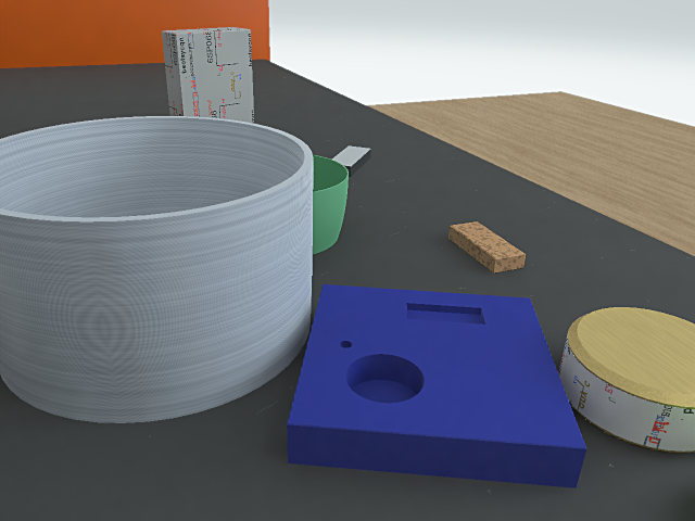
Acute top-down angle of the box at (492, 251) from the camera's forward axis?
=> Approximately 23°
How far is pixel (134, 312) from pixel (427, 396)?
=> Approximately 0.140 m
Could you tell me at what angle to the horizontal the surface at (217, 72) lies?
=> Approximately 90°
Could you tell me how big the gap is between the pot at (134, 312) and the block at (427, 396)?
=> Approximately 0.005 m
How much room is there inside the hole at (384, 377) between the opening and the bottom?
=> Approximately 0.017 m
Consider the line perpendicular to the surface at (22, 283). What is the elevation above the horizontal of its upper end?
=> Approximately 1°
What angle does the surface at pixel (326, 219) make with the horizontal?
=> Approximately 83°
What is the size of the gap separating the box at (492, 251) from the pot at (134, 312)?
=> Approximately 0.145 m
